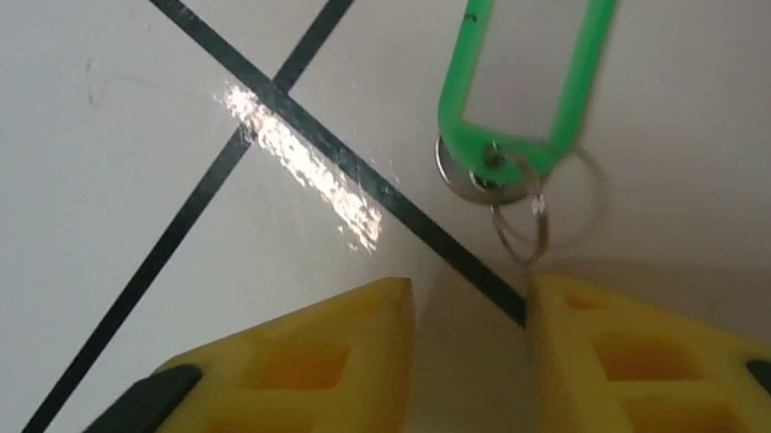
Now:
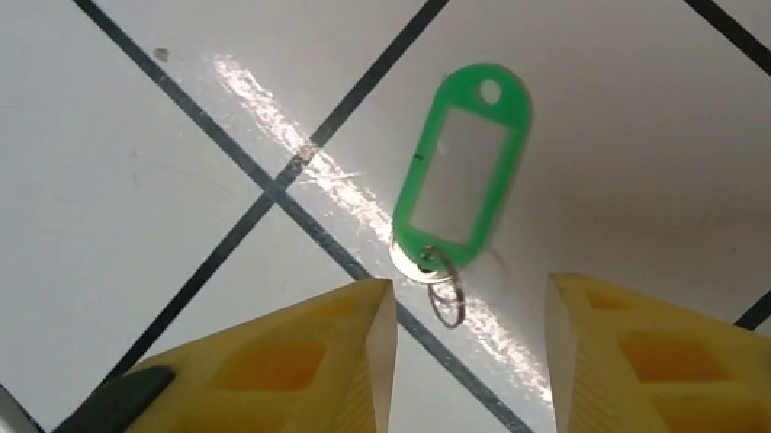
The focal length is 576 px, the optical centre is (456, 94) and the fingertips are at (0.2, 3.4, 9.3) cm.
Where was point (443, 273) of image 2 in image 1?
[514, 186]
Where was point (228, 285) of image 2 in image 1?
[218, 233]
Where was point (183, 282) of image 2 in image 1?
[160, 234]
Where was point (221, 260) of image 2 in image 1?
[207, 200]
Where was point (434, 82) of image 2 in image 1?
out of view
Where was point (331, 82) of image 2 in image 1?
out of view
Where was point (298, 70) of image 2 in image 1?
out of view
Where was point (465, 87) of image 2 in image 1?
out of view
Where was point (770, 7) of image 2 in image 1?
out of view
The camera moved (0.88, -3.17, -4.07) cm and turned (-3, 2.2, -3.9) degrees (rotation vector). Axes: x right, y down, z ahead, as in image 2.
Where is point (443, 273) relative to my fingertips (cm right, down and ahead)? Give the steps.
Match in image 1: (514, 186)
Lens distortion: small
With the camera's turn undone = (514, 186) rotated by (3, -2.2, 3.9) degrees = (486, 158)
Disparity in y = 158 − 273 = -115 px
Pixels from centre = 158 − 94 = 64 px
Depth = (focal length × move down − pixels from centre × move ahead) ÷ disparity = (576 × (-3.17) − 64 × (-4.07)) ÷ (-115) = (-1825.92 − (-260.48)) ÷ (-115) = -1565.44 ÷ (-115) = 13.6 cm
Right of the camera = (x − centre x) × depth ÷ focal length = (443 − 456) × 13.6 ÷ 576 = -0.3 cm
Down from the camera = (y − centre y) × depth ÷ focal length = (273 − 94) × 13.6 ÷ 576 = 4.2 cm
Offset = (right, down, depth) − fingertips = (-0.3, 4.2, 13.6) − (0.2, 3.4, 9.3) = (-0.5, 0.8, 4.3) cm
Between the fingers? no
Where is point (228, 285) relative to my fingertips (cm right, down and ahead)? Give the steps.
Match in image 1: (218, 233)
Lens distortion: small
With the camera's turn undone = (218, 233) rotated by (3, -2.2, 3.9) degrees = (186, 186)
Disparity in y = 186 − 285 = -99 px
Pixels from centre = 186 − 94 = 92 px
Depth = (focal length × move down − pixels from centre × move ahead) ÷ disparity = (576 × (-3.17) − 92 × (-4.07)) ÷ (-99) = (-1825.92 − (-374.44)) ÷ (-99) = -1451.48 ÷ (-99) = 14.7 cm
Right of the camera = (x − centre x) × depth ÷ focal length = (228 − 456) × 14.7 ÷ 576 = -5.8 cm
Down from the camera = (y − centre y) × depth ÷ focal length = (285 − 94) × 14.7 ÷ 576 = 4.9 cm
Offset = (right, down, depth) − fingertips = (-5.8, 4.9, 14.7) − (0.2, 3.4, 9.3) = (-6.0, 1.5, 5.4) cm
Between the fingers? no
